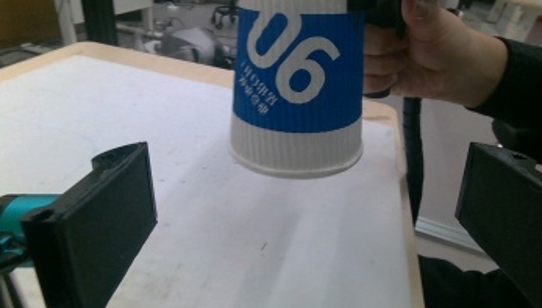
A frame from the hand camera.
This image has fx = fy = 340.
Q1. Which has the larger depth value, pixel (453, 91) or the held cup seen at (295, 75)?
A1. Pixel (453, 91)

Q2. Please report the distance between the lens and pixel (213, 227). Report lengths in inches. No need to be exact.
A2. ~11 in

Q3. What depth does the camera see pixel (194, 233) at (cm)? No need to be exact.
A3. ~27 cm

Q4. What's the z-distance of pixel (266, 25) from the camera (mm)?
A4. ~146 mm

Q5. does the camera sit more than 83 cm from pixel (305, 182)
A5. No

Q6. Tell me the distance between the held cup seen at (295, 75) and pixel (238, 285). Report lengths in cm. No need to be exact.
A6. ~16 cm

